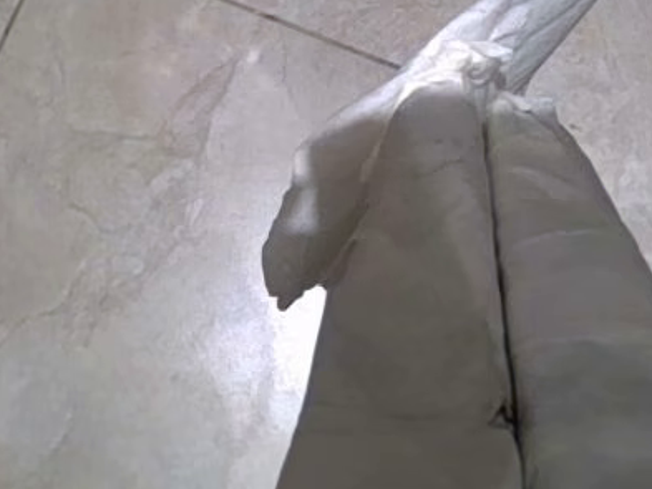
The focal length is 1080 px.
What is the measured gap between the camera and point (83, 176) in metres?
0.766

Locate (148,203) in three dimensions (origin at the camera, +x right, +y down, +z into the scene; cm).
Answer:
(-12.2, -3.0, 76.3)

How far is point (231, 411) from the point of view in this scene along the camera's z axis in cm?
75.3

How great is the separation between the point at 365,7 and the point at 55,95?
227mm

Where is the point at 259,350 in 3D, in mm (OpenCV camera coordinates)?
(-44, 72, 754)

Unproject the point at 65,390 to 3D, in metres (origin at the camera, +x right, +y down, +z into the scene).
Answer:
(-0.176, 0.098, 0.759)

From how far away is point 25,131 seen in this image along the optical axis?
770 millimetres

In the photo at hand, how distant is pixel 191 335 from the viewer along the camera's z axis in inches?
29.81

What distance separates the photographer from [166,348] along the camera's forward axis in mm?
757

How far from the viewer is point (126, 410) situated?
756mm

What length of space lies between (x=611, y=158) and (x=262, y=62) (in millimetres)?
253

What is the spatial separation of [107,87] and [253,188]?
12.6 centimetres

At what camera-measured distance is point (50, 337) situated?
762mm

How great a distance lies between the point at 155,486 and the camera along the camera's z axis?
0.752 m

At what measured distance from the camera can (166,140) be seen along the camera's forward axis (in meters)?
0.765
